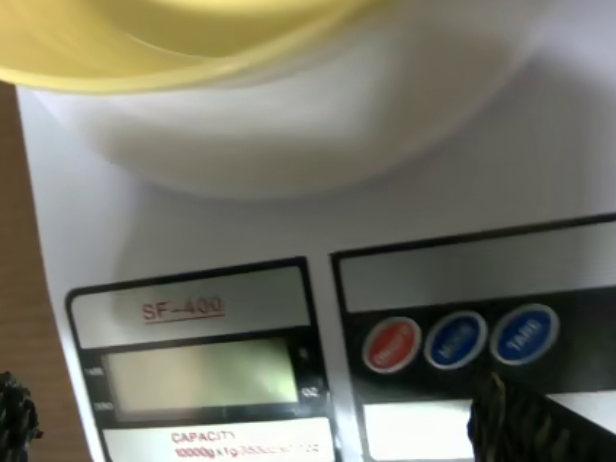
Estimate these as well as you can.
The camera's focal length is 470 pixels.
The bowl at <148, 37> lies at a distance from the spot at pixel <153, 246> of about 5 cm.
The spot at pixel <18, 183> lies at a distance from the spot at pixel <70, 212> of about 4 cm.
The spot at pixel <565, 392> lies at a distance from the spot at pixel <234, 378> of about 8 cm.
